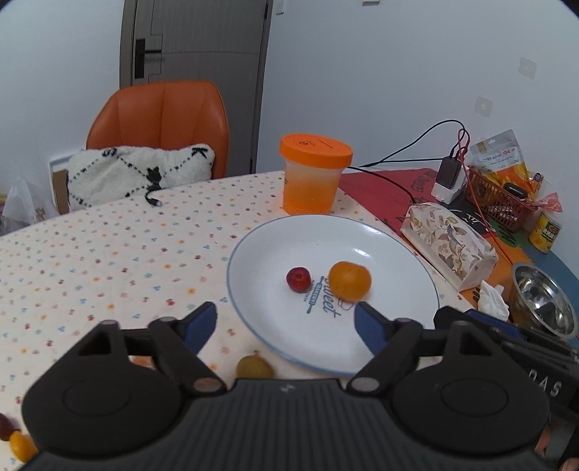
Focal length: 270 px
Which object lies further away from the lens, the tissue pack or the orange chair? -> orange chair
Any idea how wide the small red fruit at (298, 279) is? (Unit: mm) -> 24
How distant is the small red fruit at (298, 279) from the orange mandarin at (350, 280)? (Unit: mm) -> 49
depth of the yellowish fruit at (254, 366)
(Unit: mm) -> 177
Which is further off, the white plate or the orange-lidded jar? -> orange-lidded jar
